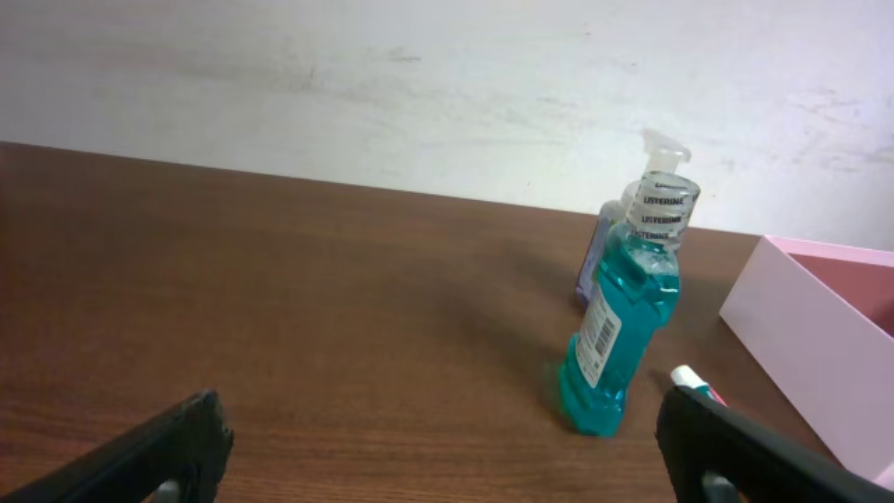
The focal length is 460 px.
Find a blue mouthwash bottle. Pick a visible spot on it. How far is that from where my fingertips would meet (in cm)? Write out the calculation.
Where the fingertips would meet: pixel (443, 413), depth ~ 9.5 cm
Blue mouthwash bottle: pixel (623, 329), depth ~ 27.1 cm
Forward = object depth - fingertip depth = 27.1 - 9.5 = 17.6 cm
Right of the fingertips ~ 10.6 cm
Down from the fingertips ~ 1.2 cm
Straight-line distance = sqrt(forward**2 + right**2 + down**2) = sqrt(17.6**2 + 10.6**2 + 1.2**2) = 20.6 cm
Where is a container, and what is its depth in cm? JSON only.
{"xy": [809, 348], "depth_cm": 35.5}
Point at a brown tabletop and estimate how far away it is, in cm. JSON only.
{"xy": [280, 308], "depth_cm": 37.5}
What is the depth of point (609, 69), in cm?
54.9
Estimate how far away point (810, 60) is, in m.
0.542
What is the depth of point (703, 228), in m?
0.653
